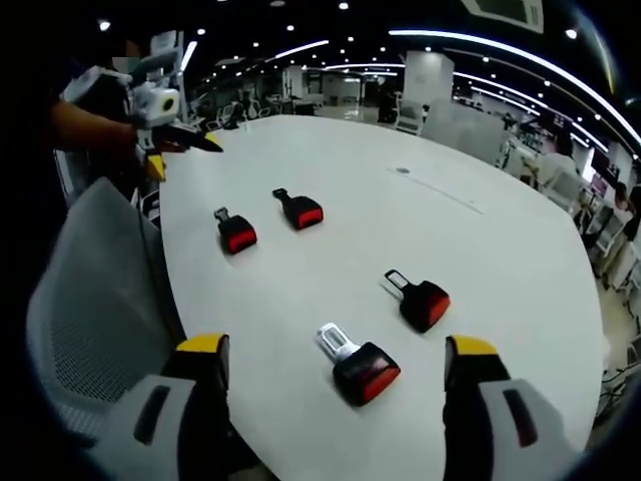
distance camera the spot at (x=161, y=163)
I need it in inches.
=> Approximately 8.7 in.
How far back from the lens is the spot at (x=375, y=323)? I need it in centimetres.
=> I'd estimate 22.1 cm.
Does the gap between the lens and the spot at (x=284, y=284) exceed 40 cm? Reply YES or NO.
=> NO
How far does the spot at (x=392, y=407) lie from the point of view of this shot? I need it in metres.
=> It's about 0.149 m away.
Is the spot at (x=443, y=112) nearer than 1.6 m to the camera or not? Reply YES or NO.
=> YES
